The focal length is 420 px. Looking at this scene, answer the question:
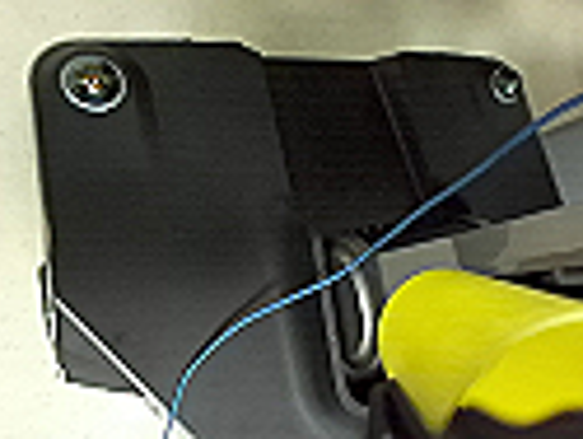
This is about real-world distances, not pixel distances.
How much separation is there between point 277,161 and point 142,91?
0.482 ft

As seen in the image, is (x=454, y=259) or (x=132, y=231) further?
(x=132, y=231)

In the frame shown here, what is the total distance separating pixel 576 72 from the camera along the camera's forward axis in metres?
1.115

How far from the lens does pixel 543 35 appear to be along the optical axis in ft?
3.557

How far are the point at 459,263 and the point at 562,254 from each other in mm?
74

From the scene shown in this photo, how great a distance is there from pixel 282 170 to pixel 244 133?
0.055 metres

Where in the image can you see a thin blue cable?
(408, 221)

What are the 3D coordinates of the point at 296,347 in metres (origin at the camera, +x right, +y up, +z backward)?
(0.005, -0.119, -0.394)

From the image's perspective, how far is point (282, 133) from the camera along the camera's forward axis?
499mm

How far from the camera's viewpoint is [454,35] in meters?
0.971

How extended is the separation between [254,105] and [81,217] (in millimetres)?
200

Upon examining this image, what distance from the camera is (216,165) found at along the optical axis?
43.2 cm

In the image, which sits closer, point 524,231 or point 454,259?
point 524,231

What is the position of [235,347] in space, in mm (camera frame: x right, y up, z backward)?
(-49, -115, -387)

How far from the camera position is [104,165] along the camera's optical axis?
405mm

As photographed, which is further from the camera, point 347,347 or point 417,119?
point 417,119

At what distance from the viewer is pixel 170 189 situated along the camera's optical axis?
0.416 meters

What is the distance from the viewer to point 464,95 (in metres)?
0.574

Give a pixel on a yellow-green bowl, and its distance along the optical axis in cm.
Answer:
(534, 352), 14.2 cm
